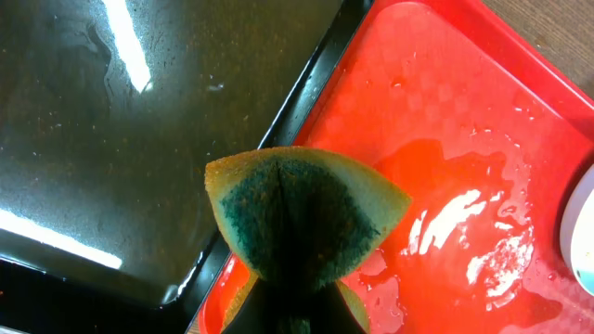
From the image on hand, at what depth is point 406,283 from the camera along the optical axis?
0.248m

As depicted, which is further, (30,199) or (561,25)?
(561,25)

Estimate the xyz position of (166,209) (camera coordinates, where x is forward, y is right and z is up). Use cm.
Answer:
(19.2, -8.4, -2.6)

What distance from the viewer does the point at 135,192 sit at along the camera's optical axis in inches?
7.34

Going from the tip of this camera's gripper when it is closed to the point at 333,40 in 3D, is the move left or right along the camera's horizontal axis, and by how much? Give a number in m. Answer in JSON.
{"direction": "right", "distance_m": 0.023}

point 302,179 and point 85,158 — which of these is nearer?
point 302,179

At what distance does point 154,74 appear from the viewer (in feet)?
0.574

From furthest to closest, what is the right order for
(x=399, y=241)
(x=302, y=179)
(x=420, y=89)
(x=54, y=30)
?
1. (x=399, y=241)
2. (x=420, y=89)
3. (x=54, y=30)
4. (x=302, y=179)

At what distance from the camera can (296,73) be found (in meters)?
0.191

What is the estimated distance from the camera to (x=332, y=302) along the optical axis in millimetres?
63

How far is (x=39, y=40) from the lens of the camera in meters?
0.161

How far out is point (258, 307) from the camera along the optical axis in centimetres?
6.4

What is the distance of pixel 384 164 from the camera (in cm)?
21.9

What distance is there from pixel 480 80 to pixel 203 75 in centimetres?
19.6

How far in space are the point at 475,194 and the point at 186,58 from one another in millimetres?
236

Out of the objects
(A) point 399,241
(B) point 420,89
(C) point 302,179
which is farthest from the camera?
(A) point 399,241

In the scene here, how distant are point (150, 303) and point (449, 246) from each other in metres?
0.232

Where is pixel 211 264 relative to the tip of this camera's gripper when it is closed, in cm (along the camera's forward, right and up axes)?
(10.1, -5.6, -3.0)

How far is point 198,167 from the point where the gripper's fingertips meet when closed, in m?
0.119

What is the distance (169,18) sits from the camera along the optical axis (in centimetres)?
17.1

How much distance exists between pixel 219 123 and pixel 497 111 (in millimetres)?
208

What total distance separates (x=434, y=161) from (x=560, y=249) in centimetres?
16.7

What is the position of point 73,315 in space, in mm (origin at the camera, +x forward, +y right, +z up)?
(174, -131, -86)

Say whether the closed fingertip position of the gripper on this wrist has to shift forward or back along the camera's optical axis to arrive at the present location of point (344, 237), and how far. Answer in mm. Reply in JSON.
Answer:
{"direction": "back", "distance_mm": 22}

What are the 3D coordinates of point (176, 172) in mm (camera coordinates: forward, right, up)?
(189, -76, -3)

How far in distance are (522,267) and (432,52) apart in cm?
21.4
